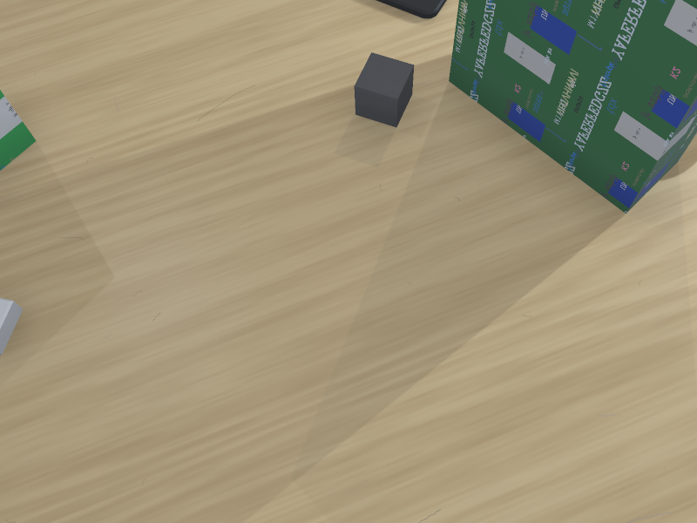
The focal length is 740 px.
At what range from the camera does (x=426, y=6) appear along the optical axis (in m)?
0.607

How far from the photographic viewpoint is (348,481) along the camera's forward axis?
0.450m

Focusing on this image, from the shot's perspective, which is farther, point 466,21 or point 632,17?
point 466,21

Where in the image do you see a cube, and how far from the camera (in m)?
(383, 89), 0.538 m

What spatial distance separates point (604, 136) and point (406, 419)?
22.5 cm

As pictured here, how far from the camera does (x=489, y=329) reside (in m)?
0.490

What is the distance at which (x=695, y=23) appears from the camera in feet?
1.237

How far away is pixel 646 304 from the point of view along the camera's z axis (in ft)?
1.619

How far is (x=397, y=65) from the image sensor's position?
548 millimetres

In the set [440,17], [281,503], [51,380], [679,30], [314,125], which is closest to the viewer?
[679,30]

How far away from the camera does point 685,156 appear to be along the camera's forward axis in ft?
1.783

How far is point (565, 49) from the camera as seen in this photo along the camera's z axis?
460 mm

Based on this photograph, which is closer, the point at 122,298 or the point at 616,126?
the point at 616,126

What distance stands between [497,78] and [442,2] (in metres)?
0.117

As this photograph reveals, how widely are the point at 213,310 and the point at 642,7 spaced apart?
0.319m

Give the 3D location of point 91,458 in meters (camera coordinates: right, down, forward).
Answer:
(-0.161, 0.123, 0.462)

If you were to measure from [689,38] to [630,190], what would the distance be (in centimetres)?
13.6

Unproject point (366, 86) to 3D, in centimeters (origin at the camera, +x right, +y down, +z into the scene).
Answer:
(1.3, -12.7, 54.0)
